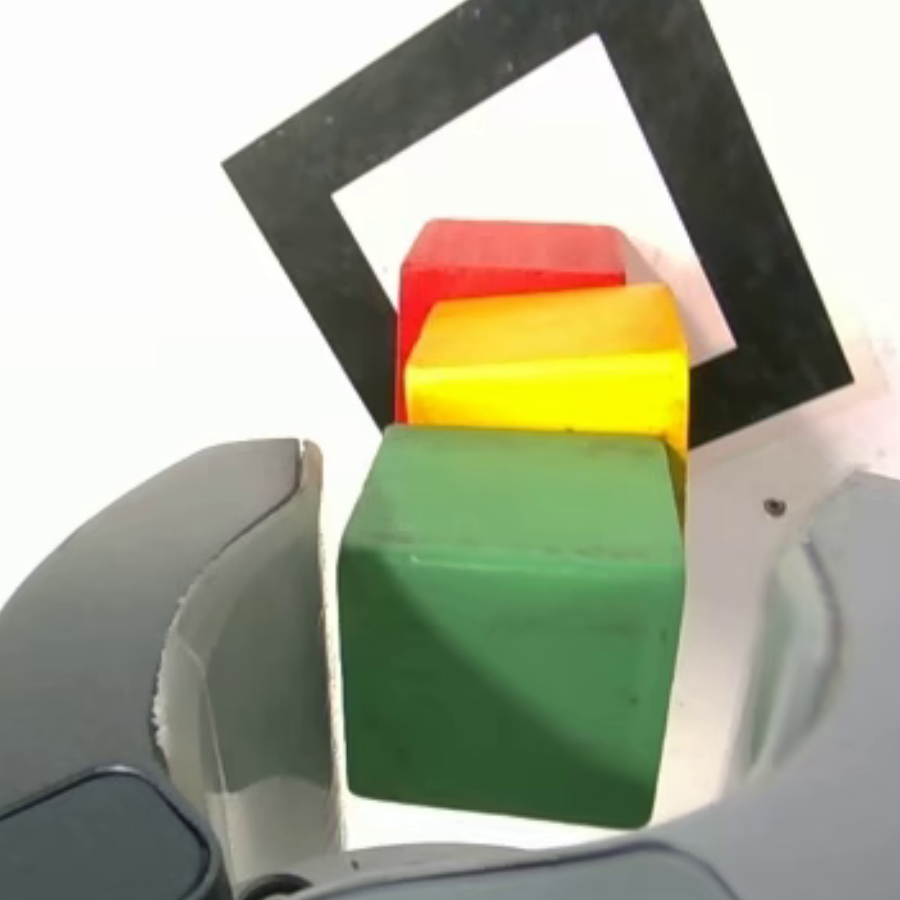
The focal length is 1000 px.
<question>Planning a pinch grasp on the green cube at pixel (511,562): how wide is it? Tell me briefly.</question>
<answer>Around 0.038 m, I'd say.</answer>
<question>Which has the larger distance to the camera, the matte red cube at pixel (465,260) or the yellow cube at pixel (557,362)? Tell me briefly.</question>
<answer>The matte red cube, I'd say.</answer>
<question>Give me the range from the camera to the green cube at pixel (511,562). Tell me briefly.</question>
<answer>0.112 m.</answer>
